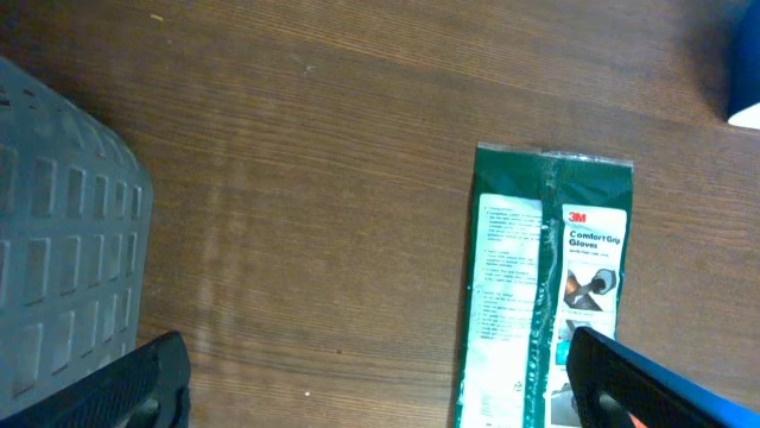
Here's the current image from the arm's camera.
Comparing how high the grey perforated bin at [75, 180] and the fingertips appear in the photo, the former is higher.
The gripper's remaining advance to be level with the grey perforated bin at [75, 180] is 115 millimetres.
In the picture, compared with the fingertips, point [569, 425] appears lower.
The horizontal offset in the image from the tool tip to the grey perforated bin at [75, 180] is 159 millimetres to the left.
